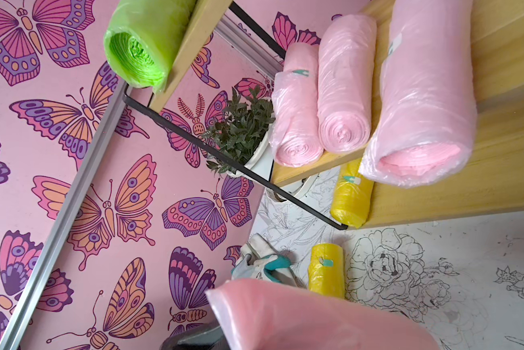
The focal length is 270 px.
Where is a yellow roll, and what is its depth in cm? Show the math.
Location: (327, 263)
Endpoints: (308, 271), (344, 270)
Size in pixels = sqrt((344 - 308)^2 + (271 - 270)^2) = 36 px
Real size ≈ 5.2 cm
Depth = focal length * real size / size in pixels = 270 * 5.2 / 36 = 39.0 cm
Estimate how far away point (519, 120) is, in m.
0.30
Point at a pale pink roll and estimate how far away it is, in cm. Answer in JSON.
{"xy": [421, 144], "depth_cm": 16.7}
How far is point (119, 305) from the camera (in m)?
0.61
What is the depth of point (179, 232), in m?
0.68
